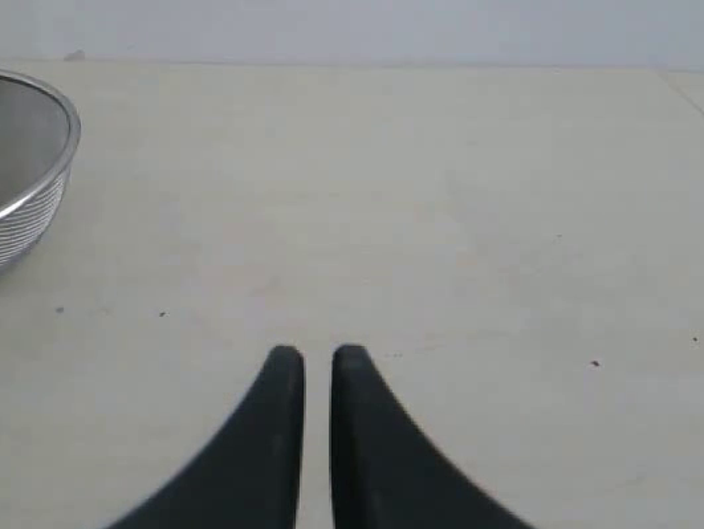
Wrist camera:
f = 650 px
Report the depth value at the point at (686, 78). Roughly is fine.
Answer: about 69 centimetres
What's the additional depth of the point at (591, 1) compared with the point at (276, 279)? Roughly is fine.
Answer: about 24 centimetres
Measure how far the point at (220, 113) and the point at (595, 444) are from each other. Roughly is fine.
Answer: about 41 centimetres
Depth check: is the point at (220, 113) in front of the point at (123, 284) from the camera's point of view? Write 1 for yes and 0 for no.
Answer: 0
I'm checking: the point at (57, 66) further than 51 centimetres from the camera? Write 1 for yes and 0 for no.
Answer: 1
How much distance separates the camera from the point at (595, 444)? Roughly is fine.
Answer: about 33 centimetres
